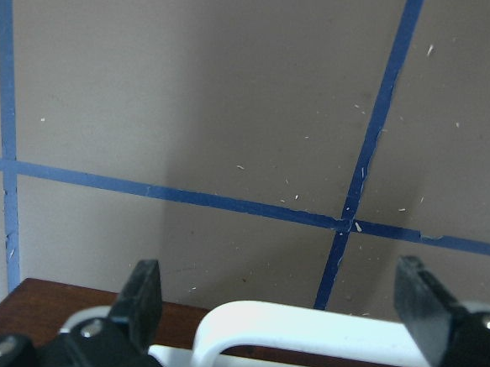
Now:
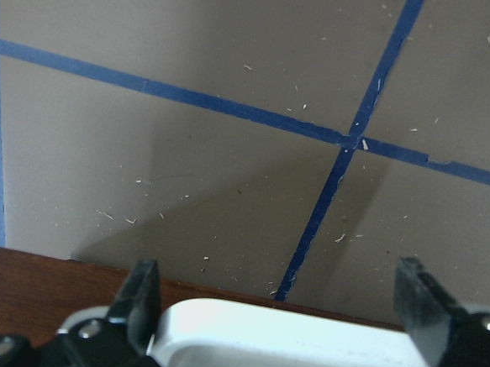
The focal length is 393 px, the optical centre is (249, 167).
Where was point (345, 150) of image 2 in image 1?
[340, 233]
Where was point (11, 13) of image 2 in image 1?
[27, 139]
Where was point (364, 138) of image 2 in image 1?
[356, 221]
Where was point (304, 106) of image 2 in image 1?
[296, 196]
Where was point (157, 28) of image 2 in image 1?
[156, 141]
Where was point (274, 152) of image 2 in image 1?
[273, 240]
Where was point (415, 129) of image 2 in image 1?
[403, 209]
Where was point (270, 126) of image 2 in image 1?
[266, 217]
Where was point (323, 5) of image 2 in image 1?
[302, 109]
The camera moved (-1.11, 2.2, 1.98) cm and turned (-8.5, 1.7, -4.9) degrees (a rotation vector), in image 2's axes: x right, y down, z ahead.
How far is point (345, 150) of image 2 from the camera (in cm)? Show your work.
In image 1: (340, 233)
Lens distortion: small
Corrected for the turn = (340, 233) rotated by (8.5, -1.7, 4.9) degrees = (323, 181)
Parallax in y = 181 - 150 = 31 px
Pixels from centre = 181 - 167 = 14 px
Depth = (focal length × move down - pixels from centre × move ahead) / parallax = (393 × 2.2 - 14 × 1.98) / 31 = (864.6 - 27.72) / 31 = 836.88 / 31 = 27.0 cm
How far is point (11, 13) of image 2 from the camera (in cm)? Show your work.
In image 1: (27, 139)
Lens distortion: small
Corrected for the turn = (27, 139) rotated by (8.5, -1.7, 4.9) degrees = (11, 58)
Parallax in y = 58 - 13 = 45 px
Pixels from centre = 58 - 167 = -109 px
Depth = (focal length × move down - pixels from centre × move ahead) / parallax = (393 × 2.2 - (-109) × 1.98) / 45 = (864.6 - (-215.82)) / 45 = 1080.42 / 45 = 24.0 cm
